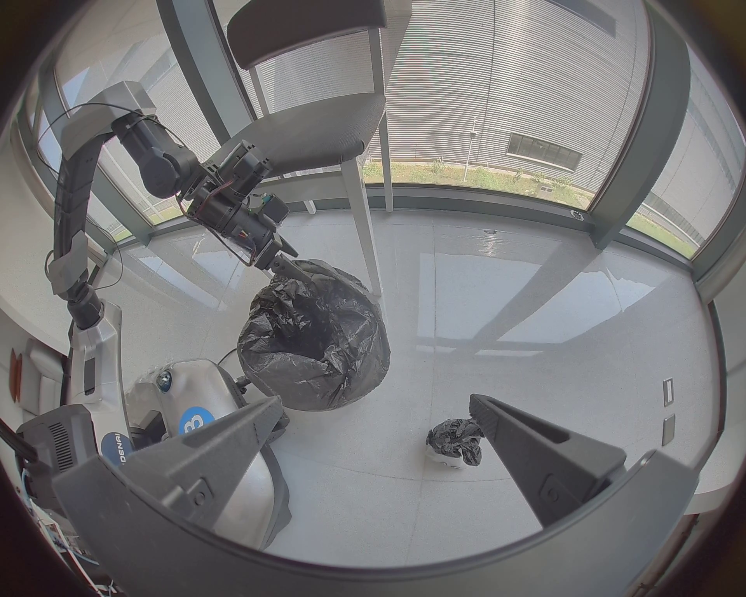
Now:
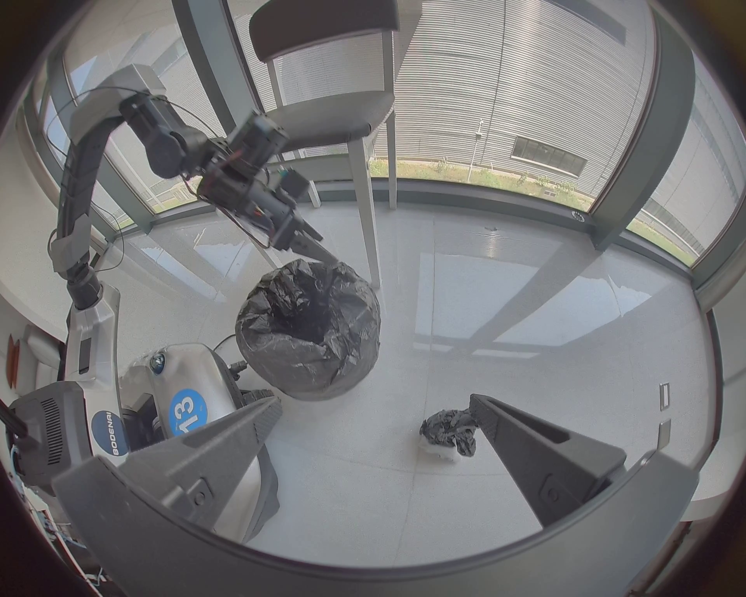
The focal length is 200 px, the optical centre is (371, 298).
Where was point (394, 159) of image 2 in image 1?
[388, 162]
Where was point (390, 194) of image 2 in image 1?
[386, 199]
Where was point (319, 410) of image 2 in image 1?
[325, 420]
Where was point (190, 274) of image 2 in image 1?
[191, 288]
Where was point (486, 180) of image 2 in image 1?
[482, 178]
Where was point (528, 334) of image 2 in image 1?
[531, 335]
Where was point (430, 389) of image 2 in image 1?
[434, 395]
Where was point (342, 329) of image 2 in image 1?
[342, 343]
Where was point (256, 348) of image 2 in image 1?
[258, 369]
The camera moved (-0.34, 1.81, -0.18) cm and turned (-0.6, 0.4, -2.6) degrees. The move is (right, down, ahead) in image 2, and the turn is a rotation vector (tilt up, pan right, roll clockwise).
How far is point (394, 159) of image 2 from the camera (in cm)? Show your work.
Match in image 1: (388, 162)
Lens distortion: too large to triangulate
Estimated depth: about 59.9 cm
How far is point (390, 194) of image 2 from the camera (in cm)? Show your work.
Match in image 1: (386, 199)
Lens distortion: too large to triangulate
Estimated depth: about 73.0 cm
